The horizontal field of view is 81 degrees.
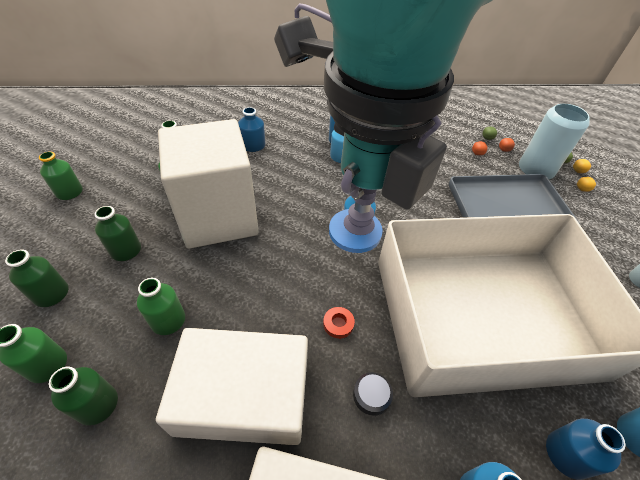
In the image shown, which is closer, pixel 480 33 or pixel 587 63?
pixel 480 33

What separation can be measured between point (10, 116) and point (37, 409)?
63.7 centimetres

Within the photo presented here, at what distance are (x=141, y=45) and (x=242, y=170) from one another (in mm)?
2049

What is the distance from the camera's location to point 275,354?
40.3cm

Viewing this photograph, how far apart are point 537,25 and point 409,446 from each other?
255.4 centimetres

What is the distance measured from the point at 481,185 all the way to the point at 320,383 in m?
0.46

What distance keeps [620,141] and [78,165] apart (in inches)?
42.30

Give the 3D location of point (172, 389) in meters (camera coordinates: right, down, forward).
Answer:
(-0.147, 0.149, 0.376)

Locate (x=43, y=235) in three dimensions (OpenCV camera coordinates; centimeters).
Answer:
(-41.7, -0.7, 56.8)

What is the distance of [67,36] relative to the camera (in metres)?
1.99

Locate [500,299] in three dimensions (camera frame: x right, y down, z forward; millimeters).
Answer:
(251, 83, 525)

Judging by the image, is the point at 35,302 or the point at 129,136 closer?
the point at 35,302

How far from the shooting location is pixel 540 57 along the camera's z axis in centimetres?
231.2

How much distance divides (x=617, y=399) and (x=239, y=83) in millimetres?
2303

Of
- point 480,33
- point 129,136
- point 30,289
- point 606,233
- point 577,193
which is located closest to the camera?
point 30,289

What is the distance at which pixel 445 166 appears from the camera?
716 millimetres

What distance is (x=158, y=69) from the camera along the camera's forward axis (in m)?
2.16

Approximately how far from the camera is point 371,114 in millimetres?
188

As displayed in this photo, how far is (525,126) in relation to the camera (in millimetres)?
816

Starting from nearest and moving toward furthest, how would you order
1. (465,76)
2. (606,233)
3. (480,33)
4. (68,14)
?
(606,233) < (68,14) < (480,33) < (465,76)

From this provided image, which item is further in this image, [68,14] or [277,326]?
[68,14]

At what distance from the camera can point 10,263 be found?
43.6cm

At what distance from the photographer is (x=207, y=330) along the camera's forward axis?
418 millimetres
